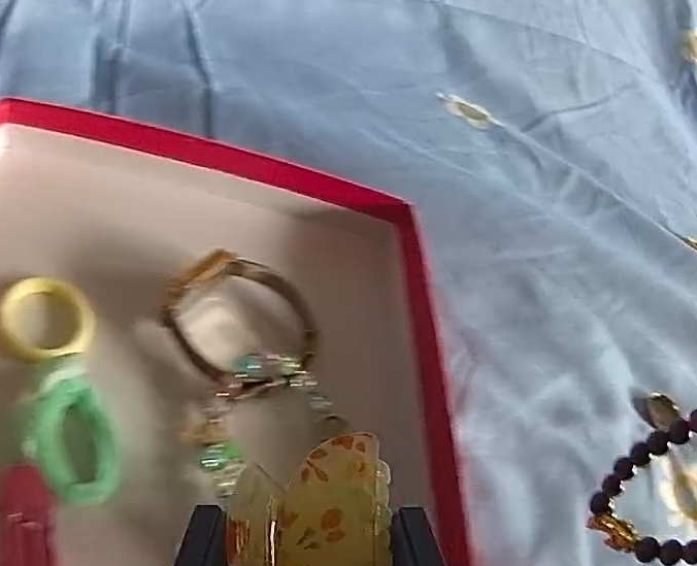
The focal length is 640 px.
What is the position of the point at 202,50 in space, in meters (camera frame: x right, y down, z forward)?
(-0.095, -0.158, 0.399)

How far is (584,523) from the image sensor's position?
0.774 feet

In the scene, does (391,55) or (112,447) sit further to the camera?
(391,55)

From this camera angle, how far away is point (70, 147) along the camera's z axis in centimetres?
28.0

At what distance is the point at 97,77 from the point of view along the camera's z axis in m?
0.36

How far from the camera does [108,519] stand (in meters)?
0.18

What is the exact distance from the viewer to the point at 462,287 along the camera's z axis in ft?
1.07

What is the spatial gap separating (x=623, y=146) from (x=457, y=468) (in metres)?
0.42

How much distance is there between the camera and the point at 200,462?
20.2 cm

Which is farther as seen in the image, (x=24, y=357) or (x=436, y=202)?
(x=436, y=202)

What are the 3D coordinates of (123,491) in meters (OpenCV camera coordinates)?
(-0.071, 0.065, 0.185)

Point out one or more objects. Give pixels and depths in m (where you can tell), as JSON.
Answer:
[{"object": "red box", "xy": [431, 346], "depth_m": 0.251}, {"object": "watch", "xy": [233, 317], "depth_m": 0.255}, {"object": "green hair tie", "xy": [69, 444]}, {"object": "pink clip", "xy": [23, 564], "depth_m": 0.146}, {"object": "yellow ring", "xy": [43, 317]}]

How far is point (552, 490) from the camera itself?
246 millimetres

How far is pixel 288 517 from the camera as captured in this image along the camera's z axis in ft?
0.34

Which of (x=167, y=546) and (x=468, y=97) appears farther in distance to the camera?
(x=468, y=97)

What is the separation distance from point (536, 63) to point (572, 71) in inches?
1.61

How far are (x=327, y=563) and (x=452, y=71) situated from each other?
17.62 inches

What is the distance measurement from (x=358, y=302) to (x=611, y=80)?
0.41 meters
